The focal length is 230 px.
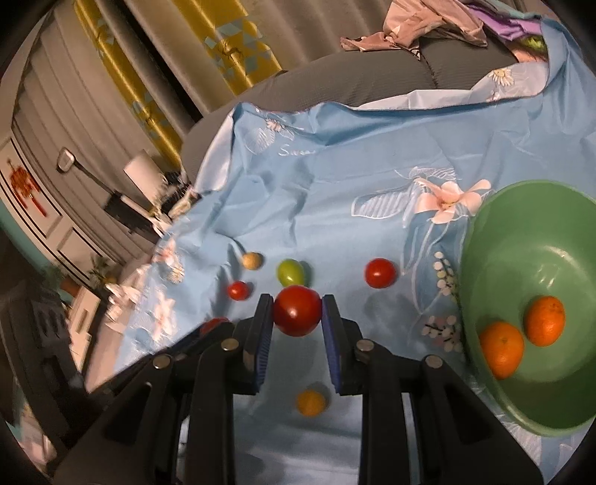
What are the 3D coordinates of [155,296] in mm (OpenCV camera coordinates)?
(-288, 105, 386)

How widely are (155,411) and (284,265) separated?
8.93 inches

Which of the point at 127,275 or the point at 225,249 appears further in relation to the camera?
the point at 127,275

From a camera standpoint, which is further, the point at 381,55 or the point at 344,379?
the point at 381,55

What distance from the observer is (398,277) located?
217 mm

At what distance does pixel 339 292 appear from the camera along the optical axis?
243mm

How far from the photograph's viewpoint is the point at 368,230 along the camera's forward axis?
0.880 feet

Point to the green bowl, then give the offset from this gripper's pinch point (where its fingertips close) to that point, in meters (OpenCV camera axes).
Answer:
(484, 239), offset (0.153, -0.040, 0.015)

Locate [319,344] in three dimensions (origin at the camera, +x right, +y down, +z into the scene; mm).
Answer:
(21, 100, 212)

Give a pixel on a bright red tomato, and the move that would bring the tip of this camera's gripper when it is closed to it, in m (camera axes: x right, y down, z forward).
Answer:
(297, 315), offset (-0.002, 0.001, -0.012)

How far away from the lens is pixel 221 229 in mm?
432

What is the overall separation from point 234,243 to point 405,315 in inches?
10.25

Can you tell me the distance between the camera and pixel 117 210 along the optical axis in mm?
1024

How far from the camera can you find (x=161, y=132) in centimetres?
94.1

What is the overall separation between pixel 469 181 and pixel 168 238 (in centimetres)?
66.5

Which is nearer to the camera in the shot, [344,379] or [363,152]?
[344,379]

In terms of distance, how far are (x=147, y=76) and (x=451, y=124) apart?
1.203 meters

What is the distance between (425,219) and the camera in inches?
8.28

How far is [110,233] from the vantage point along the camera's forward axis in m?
1.511
